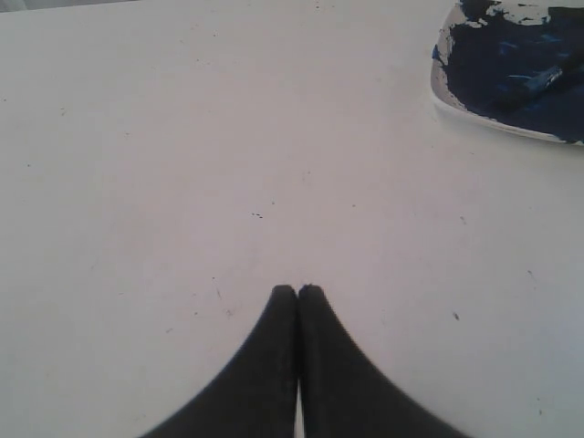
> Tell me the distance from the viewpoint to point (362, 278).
0.286 m
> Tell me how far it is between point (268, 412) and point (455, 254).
0.256 m
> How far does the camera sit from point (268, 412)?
0.064 m
